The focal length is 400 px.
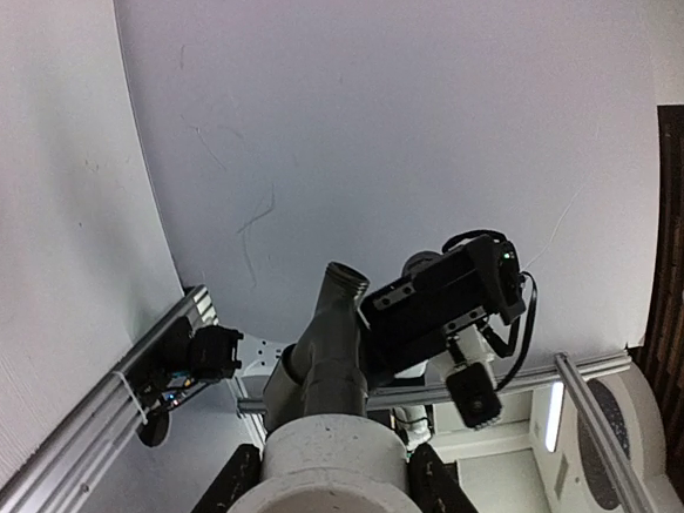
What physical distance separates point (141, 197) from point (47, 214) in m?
0.230

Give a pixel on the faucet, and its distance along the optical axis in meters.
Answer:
(331, 351), 0.127 meters

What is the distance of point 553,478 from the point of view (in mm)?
4061

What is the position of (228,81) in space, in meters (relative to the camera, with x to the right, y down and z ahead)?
(-0.199, -0.307, 0.637)

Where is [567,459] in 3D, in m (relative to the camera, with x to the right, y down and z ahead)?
(2.500, 2.245, 3.558)

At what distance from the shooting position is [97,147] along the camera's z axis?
0.543 m

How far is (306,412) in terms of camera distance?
0.102 m

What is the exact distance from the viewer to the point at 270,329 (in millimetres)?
807

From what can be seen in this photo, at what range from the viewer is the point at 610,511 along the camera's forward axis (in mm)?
2222

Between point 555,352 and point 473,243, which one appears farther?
point 555,352

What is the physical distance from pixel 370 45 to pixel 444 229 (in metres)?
0.339

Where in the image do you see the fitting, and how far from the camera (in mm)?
(326, 487), 67 mm

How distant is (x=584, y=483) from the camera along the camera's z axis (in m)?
2.752

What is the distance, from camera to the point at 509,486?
4.599m

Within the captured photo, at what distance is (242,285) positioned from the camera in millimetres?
777

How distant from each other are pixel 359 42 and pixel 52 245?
0.556 meters

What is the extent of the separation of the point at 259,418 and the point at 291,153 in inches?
26.56

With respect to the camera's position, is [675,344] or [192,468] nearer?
[192,468]

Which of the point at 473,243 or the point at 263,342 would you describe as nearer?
the point at 473,243
